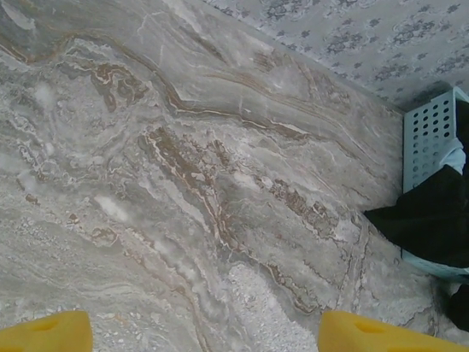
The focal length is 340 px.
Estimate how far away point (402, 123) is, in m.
0.587
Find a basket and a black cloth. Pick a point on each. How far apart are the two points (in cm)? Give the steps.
Basket: pixel (430, 124), depth ~ 53.4 cm
Black cloth: pixel (426, 224), depth ~ 46.0 cm
Offset across the image ~ 16.6 cm
Depth offset = 53.4 - 46.0 = 7.4 cm
Straight-line distance = sqrt(offset across the image**2 + depth offset**2) = sqrt(16.6**2 + 7.4**2) = 18.2 cm
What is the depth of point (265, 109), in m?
0.414
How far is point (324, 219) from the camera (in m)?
0.433
